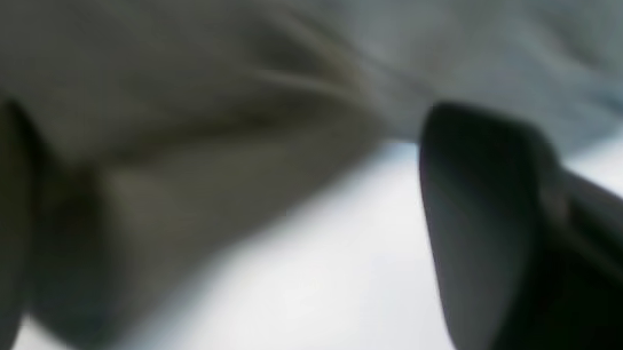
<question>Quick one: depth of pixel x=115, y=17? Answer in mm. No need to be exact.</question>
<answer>97 millimetres</answer>
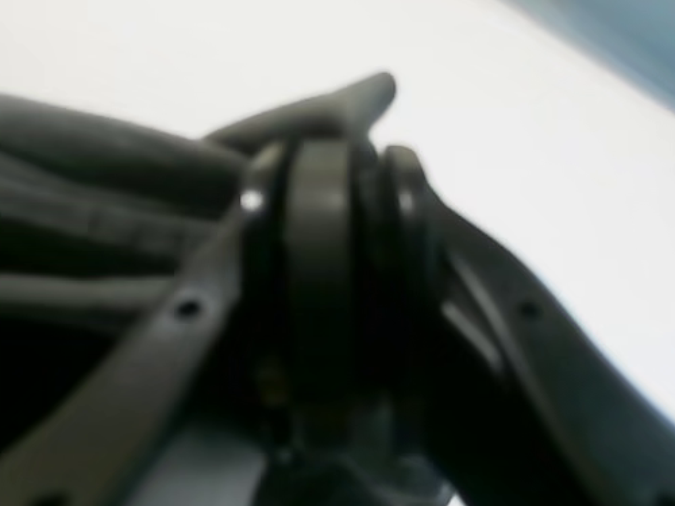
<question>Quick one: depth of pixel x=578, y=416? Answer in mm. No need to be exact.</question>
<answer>66 millimetres</answer>
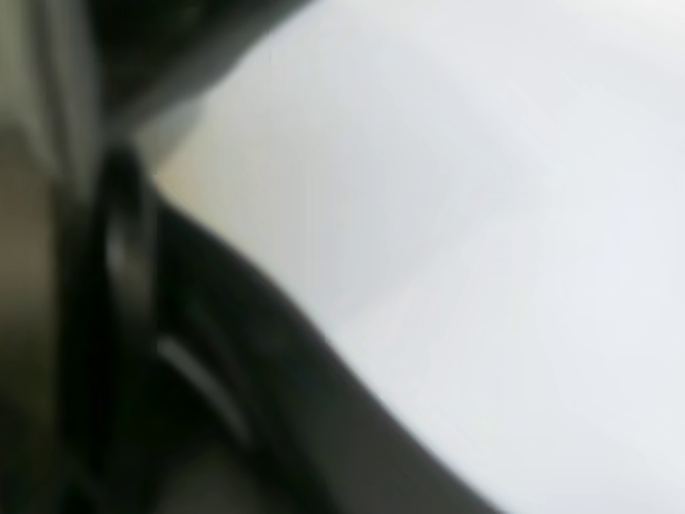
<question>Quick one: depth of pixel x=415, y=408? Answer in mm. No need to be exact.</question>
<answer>181 millimetres</answer>
